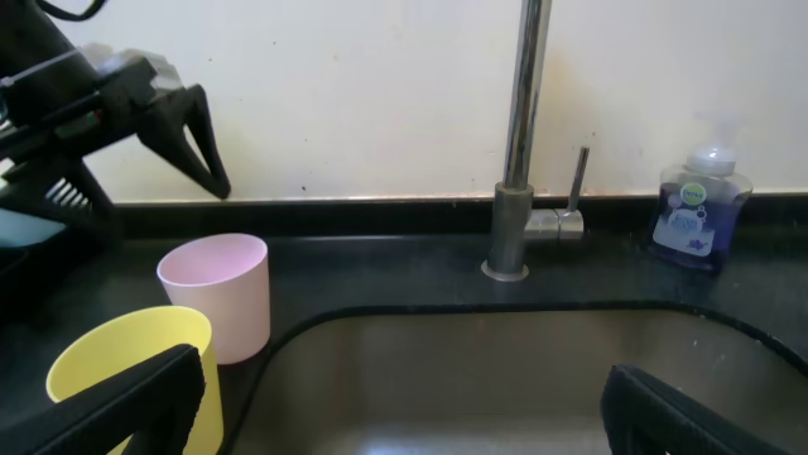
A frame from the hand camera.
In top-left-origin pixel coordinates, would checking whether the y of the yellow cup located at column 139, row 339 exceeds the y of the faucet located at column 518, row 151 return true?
yes
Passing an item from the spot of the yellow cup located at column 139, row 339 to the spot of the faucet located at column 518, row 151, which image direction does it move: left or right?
right
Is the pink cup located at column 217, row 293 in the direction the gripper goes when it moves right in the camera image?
no
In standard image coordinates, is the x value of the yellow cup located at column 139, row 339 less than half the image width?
yes
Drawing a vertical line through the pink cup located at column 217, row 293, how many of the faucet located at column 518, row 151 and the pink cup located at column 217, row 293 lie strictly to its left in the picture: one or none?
none
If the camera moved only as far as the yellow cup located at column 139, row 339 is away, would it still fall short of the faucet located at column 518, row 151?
yes
